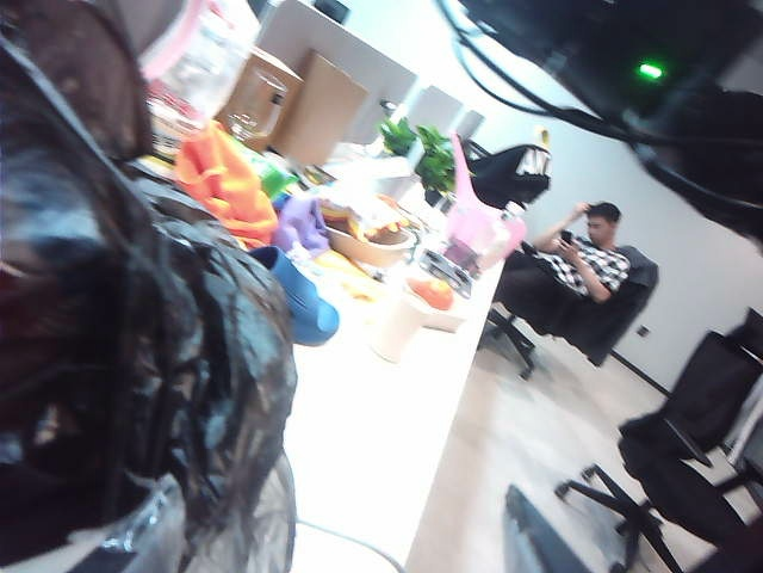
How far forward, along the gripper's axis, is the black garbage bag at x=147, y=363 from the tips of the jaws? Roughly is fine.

4 centimeters

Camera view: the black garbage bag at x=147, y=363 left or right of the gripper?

left

